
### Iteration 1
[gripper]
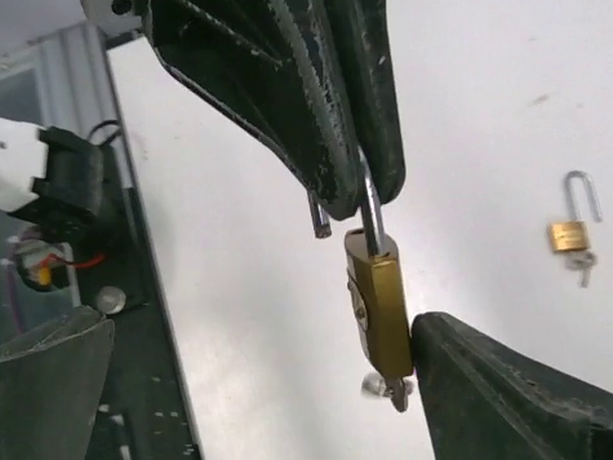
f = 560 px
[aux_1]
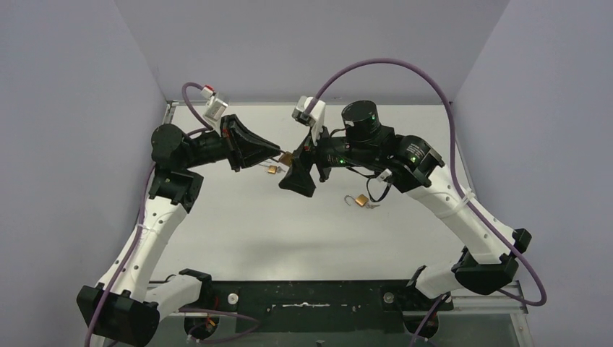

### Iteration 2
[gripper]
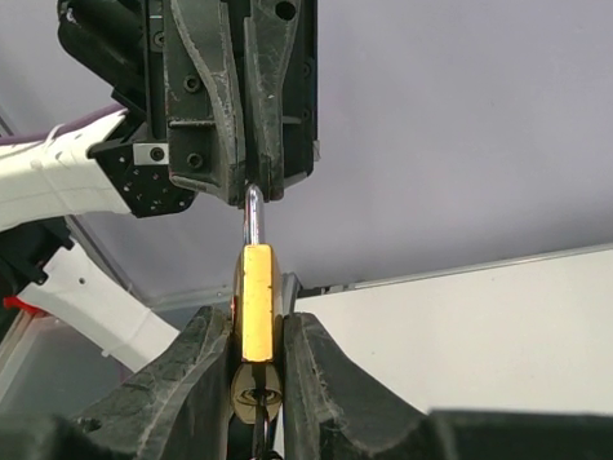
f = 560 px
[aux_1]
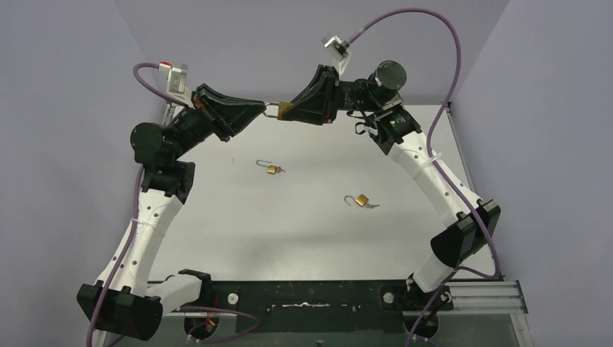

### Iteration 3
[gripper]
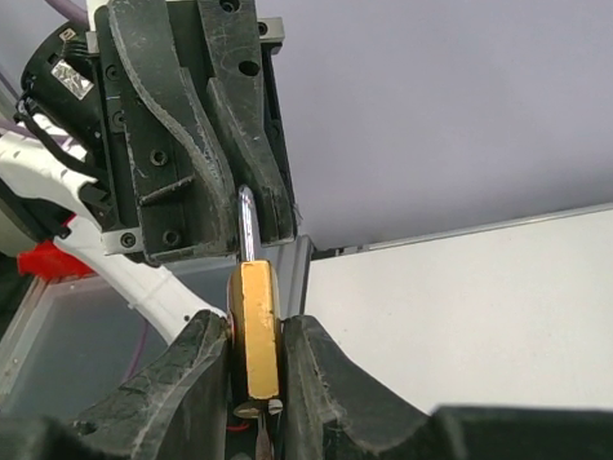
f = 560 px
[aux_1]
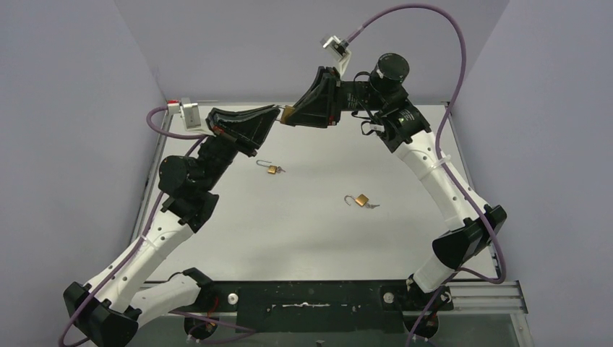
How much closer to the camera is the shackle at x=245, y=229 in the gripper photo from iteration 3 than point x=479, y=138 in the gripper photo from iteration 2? 564 mm
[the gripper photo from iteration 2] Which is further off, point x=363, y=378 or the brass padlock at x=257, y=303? the brass padlock at x=257, y=303
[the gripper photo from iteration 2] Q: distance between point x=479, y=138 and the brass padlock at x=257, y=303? 628 mm
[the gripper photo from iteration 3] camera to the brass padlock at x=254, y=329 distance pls 123 mm
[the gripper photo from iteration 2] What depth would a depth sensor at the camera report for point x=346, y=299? 814 mm
